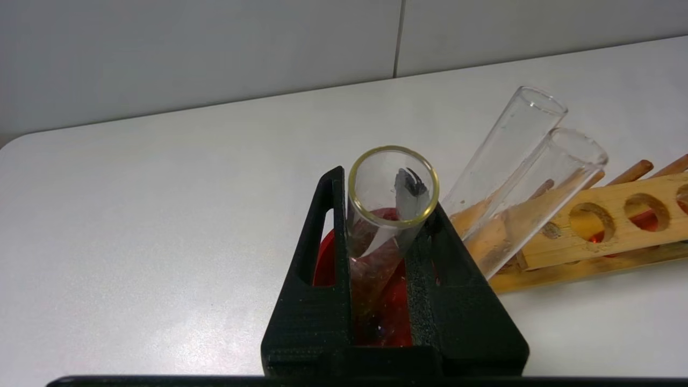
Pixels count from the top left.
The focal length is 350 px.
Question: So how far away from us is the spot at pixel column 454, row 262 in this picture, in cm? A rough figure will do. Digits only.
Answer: 9

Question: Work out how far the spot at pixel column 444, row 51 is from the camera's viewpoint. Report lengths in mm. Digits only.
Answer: 332

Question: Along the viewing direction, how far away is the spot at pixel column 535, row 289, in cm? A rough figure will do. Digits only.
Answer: 25

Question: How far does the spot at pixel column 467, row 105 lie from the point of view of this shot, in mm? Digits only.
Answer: 327

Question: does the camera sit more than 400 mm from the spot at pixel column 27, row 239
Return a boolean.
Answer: false

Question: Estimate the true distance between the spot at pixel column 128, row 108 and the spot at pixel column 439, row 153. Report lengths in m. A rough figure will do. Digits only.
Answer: 0.30

